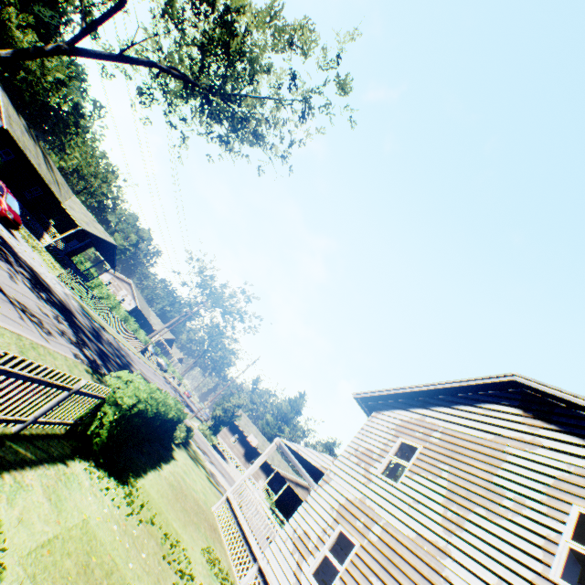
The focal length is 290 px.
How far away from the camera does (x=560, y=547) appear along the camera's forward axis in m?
5.84

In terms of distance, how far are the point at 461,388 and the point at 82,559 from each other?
11.2 m

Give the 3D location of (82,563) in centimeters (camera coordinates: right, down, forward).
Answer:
(-321, 415, 448)

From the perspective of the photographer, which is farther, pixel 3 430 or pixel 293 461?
pixel 293 461

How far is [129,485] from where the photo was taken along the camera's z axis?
790 cm

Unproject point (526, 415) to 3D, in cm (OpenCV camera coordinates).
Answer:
(686, 360, 855)

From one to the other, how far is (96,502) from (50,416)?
6.53 ft

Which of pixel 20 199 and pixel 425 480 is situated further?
pixel 20 199

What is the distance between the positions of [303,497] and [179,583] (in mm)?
44586

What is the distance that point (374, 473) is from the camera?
1010 centimetres

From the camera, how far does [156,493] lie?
9273 mm

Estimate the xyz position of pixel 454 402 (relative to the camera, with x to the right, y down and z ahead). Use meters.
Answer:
(5.87, 3.98, 10.58)

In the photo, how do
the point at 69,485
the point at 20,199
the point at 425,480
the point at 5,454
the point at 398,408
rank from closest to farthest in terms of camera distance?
the point at 5,454, the point at 69,485, the point at 425,480, the point at 398,408, the point at 20,199

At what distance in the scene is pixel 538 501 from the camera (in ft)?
22.0

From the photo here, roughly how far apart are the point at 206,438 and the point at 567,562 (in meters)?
36.5

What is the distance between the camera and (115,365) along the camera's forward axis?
19328mm

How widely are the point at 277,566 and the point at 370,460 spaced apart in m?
4.46

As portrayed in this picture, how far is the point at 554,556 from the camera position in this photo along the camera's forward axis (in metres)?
5.81

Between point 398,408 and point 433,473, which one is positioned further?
point 398,408

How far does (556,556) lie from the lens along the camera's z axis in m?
5.78

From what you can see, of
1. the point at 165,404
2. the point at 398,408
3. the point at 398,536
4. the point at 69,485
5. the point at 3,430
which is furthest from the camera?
the point at 398,408

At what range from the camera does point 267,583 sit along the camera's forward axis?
30.2 ft

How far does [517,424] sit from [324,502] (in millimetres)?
6749
